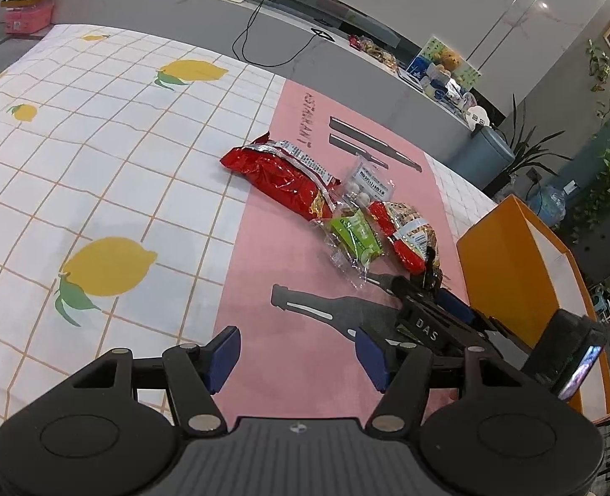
Question: Report the depth value at the spot at pixel (153,22). Write numbers in words.
Answer: One hundred six centimetres

Question: What's the depth to the spot at pixel (50,150)? Write numbers in words.
Answer: Twenty centimetres

Question: What's the length of the vector from the spot at pixel (494,147) to the spot at pixel (144,135)? Write numbers in words.
Answer: One hundred fifty-five centimetres

